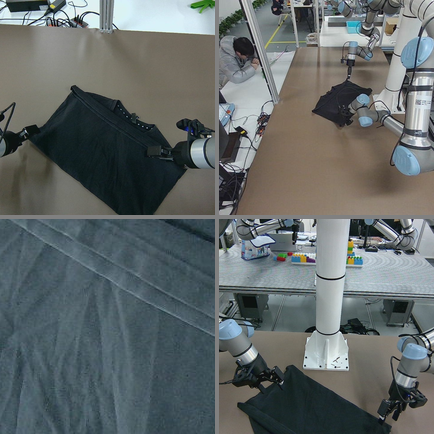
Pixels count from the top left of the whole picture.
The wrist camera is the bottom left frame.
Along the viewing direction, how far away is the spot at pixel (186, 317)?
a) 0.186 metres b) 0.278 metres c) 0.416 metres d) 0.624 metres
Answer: b)
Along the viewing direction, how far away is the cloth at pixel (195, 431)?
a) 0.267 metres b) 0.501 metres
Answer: a)
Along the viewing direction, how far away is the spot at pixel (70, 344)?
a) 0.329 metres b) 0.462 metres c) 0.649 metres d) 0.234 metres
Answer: a)
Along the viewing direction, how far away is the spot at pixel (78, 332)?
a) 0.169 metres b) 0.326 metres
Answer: b)
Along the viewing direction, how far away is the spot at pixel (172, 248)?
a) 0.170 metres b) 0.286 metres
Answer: b)
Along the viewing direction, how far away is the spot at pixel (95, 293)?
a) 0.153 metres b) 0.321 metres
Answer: b)
